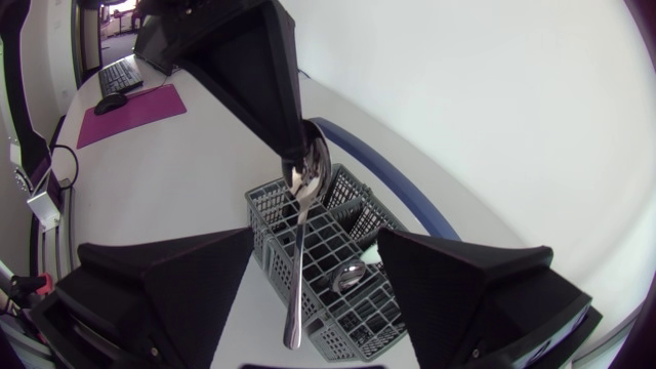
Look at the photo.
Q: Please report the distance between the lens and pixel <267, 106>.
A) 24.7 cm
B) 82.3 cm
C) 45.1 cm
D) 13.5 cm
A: D
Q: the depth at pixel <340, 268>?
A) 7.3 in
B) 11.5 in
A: A
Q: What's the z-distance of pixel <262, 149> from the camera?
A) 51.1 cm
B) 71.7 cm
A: A
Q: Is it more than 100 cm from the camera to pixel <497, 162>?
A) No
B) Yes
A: A
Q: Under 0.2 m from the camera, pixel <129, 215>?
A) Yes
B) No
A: B
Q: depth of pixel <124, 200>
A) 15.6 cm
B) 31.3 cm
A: B
